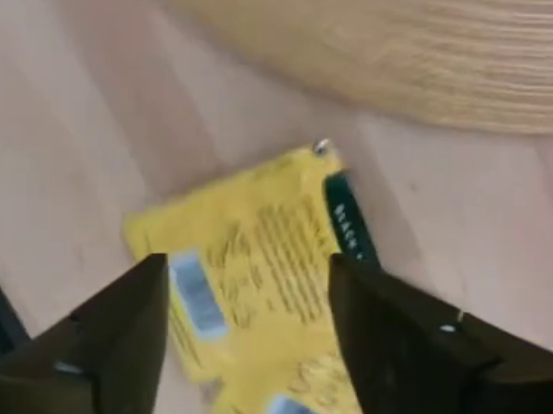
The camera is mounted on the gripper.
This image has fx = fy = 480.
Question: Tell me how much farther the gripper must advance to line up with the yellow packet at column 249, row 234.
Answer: About 3.8 centimetres along the axis.

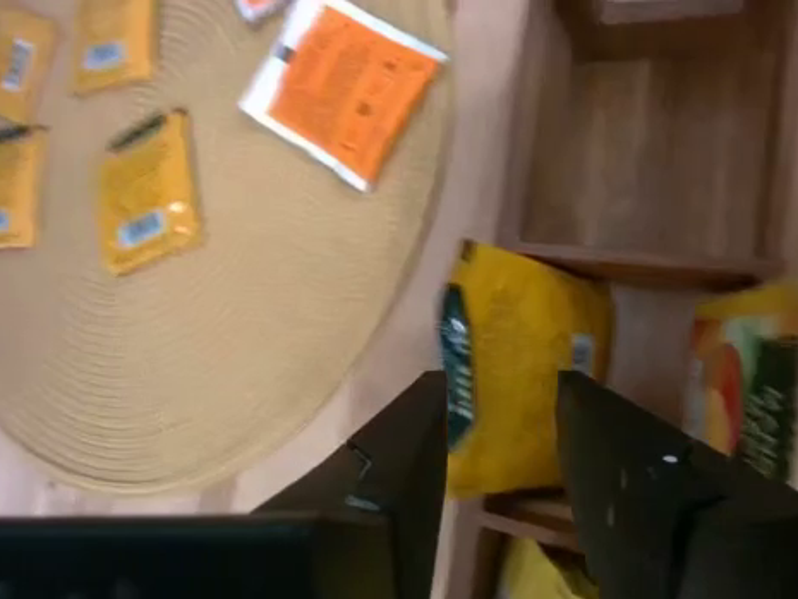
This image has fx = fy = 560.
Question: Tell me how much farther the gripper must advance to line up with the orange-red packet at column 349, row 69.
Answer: About 16.1 centimetres along the axis.

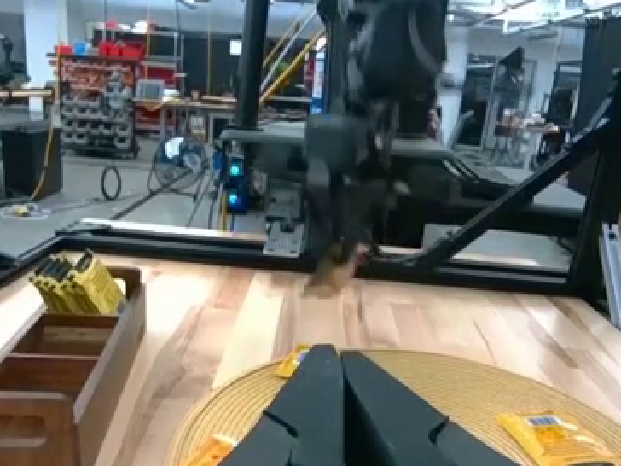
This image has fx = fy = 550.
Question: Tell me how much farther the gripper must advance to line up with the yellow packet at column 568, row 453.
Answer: About 16.3 centimetres along the axis.

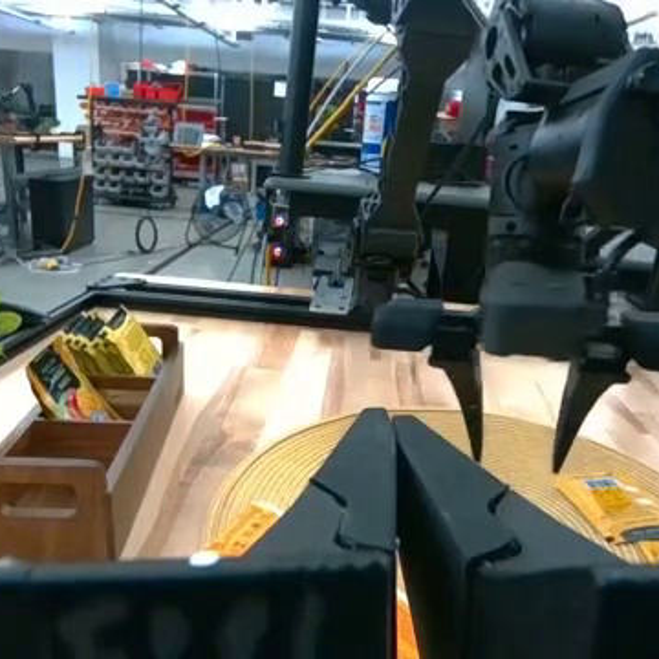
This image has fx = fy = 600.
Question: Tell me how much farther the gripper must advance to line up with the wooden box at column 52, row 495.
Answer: About 17.5 centimetres along the axis.

